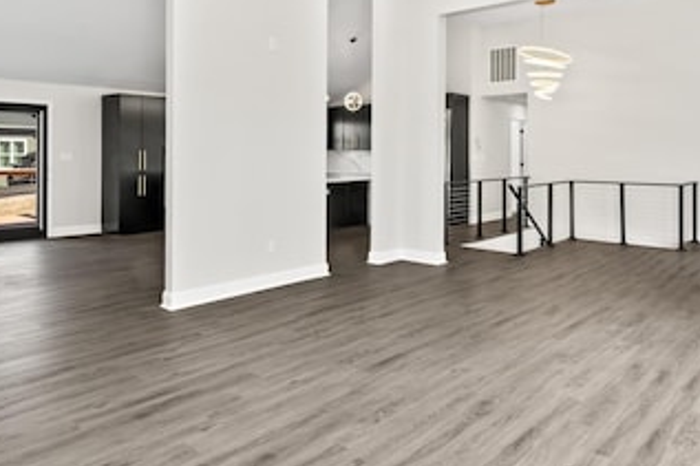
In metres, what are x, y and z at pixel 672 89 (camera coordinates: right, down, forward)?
(4.34, -1.98, 8.48)

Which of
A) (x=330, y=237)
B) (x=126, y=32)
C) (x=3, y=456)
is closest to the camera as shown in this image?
(x=3, y=456)

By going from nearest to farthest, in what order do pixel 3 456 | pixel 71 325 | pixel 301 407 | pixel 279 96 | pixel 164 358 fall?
pixel 3 456 → pixel 301 407 → pixel 164 358 → pixel 71 325 → pixel 279 96

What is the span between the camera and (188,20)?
4823 millimetres

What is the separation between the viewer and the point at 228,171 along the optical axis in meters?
5.32

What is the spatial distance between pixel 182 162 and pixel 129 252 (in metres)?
3.34

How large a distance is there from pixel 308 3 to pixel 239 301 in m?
2.88

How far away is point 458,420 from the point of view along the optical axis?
122 inches

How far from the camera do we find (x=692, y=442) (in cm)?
294

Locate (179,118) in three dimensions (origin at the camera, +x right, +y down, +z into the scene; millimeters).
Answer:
(-1359, -927, 4859)

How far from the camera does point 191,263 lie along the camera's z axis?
5.12m

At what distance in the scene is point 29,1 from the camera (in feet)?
21.7

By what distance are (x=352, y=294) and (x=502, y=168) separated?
285 inches

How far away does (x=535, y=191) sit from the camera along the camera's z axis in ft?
32.5

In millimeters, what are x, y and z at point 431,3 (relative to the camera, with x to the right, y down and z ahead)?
(913, -2597, 6800)

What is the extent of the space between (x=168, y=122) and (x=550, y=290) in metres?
3.64

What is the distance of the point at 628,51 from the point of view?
8724 mm

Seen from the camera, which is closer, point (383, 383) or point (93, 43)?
point (383, 383)

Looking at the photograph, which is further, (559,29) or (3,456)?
(559,29)

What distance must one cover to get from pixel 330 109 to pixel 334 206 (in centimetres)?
223

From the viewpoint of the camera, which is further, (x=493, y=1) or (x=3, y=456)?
(x=493, y=1)

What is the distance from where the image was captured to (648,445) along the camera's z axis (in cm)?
291

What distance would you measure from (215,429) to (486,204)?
894 cm
